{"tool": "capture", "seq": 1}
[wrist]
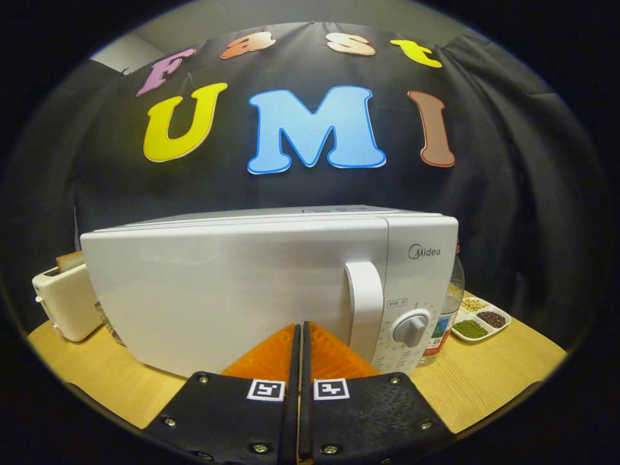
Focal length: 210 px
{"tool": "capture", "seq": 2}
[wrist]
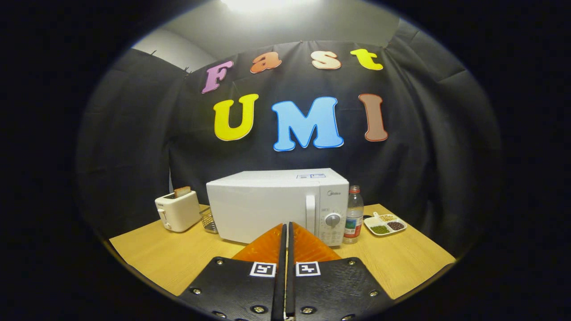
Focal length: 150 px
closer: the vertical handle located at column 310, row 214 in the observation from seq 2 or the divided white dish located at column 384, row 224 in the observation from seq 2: The vertical handle.
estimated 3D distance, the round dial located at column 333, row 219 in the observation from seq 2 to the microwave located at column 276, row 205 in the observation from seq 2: 14.2 cm.
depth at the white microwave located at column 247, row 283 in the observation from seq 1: 13.8 cm.
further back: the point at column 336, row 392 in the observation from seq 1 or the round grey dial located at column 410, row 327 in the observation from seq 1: The round grey dial located at column 410, row 327 in the observation from seq 1.
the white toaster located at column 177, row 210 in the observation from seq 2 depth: 41.5 cm.
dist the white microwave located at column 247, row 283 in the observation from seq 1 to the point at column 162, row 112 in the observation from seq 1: 74.0 cm.
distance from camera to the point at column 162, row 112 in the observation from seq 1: 45.4 cm.
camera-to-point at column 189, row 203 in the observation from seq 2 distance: 49.7 cm.
